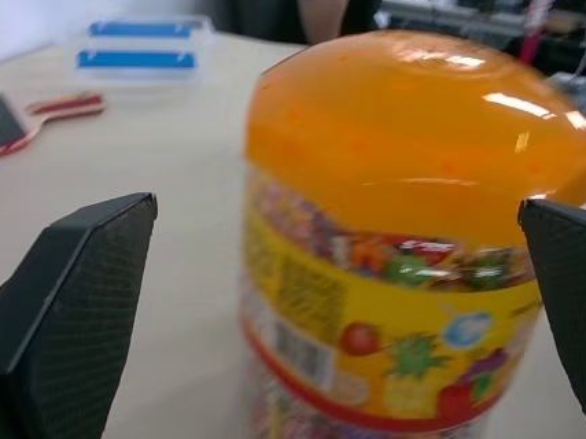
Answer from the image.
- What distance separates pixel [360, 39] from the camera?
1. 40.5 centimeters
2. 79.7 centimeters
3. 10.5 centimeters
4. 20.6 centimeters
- 4
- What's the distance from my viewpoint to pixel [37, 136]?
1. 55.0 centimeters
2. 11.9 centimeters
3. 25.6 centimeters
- 1
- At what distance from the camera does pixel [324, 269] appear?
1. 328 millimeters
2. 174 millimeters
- 2
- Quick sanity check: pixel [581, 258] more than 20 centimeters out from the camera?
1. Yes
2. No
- 2
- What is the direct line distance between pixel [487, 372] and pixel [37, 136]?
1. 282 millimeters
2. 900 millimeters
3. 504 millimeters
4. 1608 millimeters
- 3
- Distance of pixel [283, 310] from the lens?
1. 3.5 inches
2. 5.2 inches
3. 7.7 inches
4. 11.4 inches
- 3
